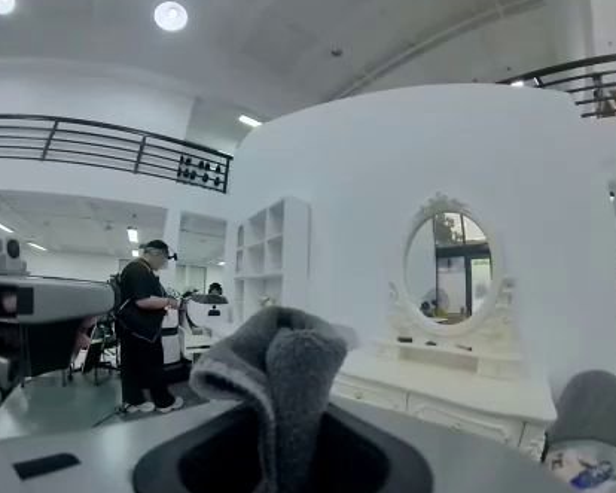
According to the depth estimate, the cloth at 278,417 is 0.07m from the camera.
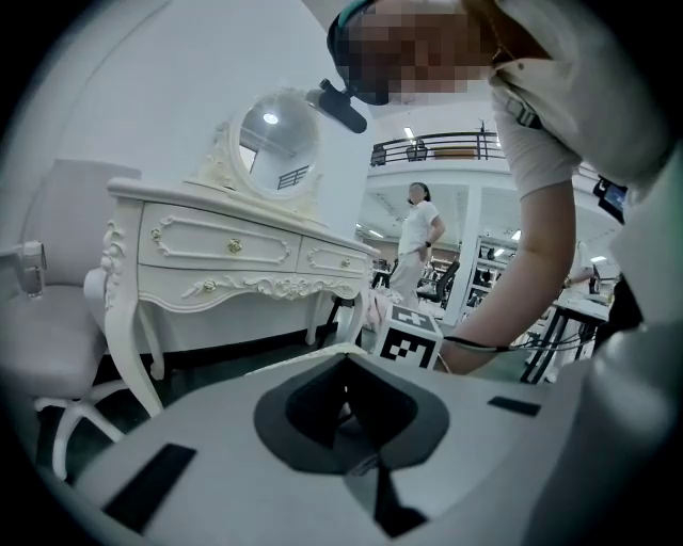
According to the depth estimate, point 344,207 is 1.15m from the camera.
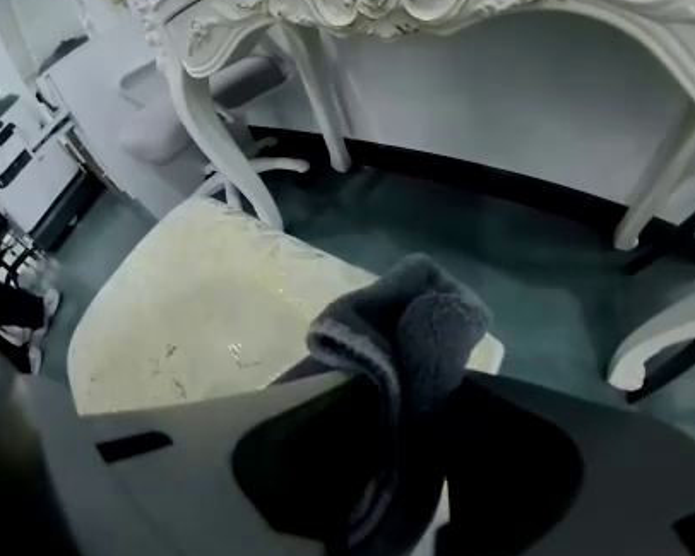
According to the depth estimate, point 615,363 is 0.33m from the camera.
